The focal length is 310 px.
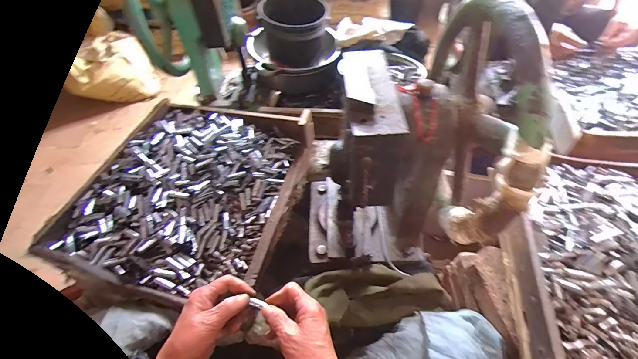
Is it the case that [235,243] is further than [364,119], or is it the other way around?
[235,243]

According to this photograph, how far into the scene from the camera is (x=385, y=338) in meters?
0.53

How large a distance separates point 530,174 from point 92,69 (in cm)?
173.5

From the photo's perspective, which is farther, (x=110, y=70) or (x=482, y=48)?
(x=110, y=70)

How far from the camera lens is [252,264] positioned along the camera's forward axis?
0.56 m

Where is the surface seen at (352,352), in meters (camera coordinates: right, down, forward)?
(0.060, 0.309, 0.555)

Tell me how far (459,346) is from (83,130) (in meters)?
1.63

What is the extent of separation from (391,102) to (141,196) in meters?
0.49

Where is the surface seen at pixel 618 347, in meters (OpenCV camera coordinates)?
(0.428, 0.240, 0.445)

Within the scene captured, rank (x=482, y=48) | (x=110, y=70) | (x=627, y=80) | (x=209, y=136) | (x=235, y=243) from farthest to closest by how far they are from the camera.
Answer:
(x=110, y=70) → (x=627, y=80) → (x=209, y=136) → (x=235, y=243) → (x=482, y=48)

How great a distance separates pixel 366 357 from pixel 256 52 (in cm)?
99.0

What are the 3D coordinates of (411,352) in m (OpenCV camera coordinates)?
(0.147, 0.274, 0.492)

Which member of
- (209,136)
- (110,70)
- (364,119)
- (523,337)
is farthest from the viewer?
(110,70)

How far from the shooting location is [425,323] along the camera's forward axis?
1.708ft

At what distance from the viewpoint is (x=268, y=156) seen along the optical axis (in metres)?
0.71

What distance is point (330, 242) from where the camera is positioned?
0.61m

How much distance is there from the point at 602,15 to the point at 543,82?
1216 mm

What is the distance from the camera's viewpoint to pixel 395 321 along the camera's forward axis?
1.799 ft

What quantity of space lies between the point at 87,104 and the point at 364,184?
1.70 metres

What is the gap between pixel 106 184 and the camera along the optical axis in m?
0.60

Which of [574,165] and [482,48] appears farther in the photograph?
[574,165]

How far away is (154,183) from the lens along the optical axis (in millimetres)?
604

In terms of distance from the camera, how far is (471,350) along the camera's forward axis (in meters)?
0.50
